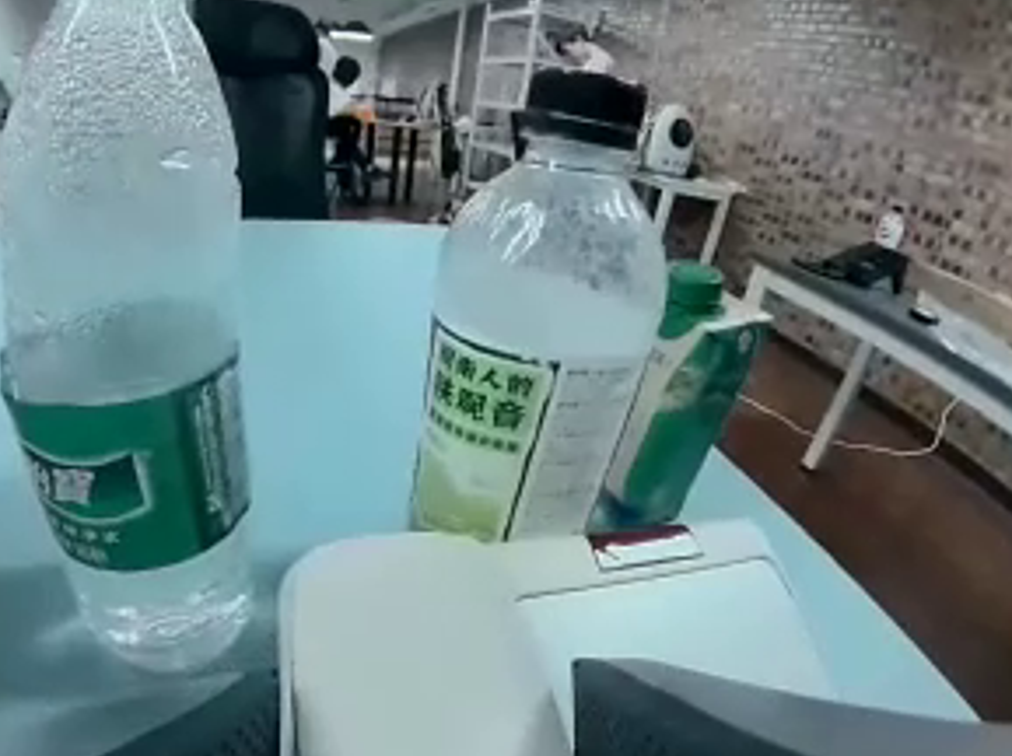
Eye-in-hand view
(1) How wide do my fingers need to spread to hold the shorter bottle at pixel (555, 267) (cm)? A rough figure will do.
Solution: About 6 cm
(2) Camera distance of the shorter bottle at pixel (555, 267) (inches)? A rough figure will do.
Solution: About 5 in
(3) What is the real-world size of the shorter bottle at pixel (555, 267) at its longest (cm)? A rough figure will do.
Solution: About 11 cm
